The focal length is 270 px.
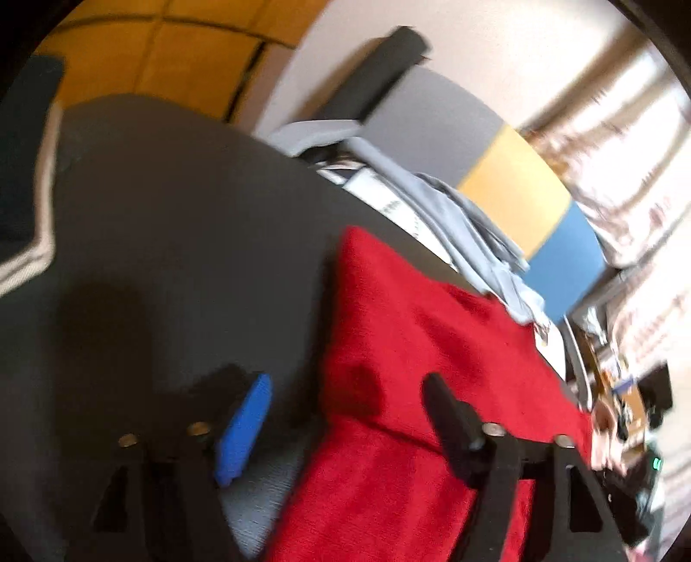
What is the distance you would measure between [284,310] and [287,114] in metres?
1.192

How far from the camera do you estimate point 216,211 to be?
0.209 m

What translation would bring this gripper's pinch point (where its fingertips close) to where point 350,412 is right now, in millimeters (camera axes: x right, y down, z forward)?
(5, 28, 14)

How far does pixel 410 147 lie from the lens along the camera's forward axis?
73.5 cm

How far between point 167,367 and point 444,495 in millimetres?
184

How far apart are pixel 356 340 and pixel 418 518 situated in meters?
0.121

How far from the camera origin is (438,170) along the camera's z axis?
0.743 metres

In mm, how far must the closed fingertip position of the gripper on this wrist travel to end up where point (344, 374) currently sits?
23

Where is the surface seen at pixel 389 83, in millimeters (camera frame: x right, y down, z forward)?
(163, -757, 680)

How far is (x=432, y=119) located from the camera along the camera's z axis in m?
0.671

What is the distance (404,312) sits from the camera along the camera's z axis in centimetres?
20.1

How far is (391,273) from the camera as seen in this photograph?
0.223 meters

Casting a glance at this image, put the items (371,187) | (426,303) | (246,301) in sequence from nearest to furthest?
(246,301) → (426,303) → (371,187)

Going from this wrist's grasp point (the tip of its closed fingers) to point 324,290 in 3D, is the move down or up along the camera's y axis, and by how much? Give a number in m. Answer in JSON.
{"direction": "up", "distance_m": 0.044}

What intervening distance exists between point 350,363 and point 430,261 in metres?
0.215

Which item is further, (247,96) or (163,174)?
(247,96)

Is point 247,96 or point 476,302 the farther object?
point 247,96

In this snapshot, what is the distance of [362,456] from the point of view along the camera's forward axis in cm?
13.2

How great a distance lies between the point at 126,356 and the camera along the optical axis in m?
0.110

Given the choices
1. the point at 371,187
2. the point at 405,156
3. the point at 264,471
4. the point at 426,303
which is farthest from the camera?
the point at 405,156

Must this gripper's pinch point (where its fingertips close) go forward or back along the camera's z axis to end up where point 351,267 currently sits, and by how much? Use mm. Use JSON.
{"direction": "forward", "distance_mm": 72}

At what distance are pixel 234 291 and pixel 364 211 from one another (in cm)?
21.4

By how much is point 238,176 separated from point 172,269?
154 mm

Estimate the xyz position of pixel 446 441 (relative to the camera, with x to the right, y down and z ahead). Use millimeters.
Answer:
(37, 49, 80)

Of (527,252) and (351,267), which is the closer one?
(351,267)

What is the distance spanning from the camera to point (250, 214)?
226mm

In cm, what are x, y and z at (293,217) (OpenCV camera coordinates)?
(-4.8, -8.3, 24.9)
